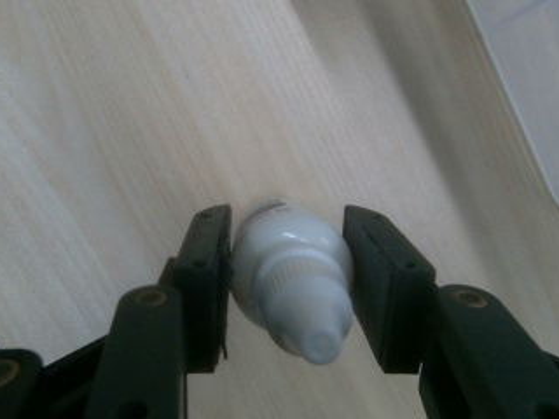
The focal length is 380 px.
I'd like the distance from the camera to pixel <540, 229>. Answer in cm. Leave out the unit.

15.9

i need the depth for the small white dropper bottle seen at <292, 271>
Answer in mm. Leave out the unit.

78

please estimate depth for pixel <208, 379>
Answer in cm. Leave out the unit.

15.1

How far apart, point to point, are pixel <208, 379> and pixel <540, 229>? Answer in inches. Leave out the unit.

5.7

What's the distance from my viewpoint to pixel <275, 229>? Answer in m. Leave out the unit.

0.089

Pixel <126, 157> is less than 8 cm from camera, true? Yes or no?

No

